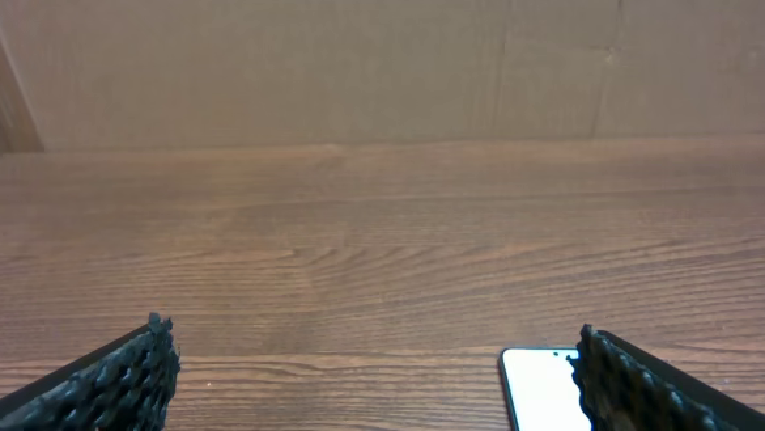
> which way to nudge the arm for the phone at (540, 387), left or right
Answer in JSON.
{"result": "right"}
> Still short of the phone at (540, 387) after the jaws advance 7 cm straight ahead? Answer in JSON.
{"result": true}
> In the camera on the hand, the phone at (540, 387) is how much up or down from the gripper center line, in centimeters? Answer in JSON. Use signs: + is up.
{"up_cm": -15.7}
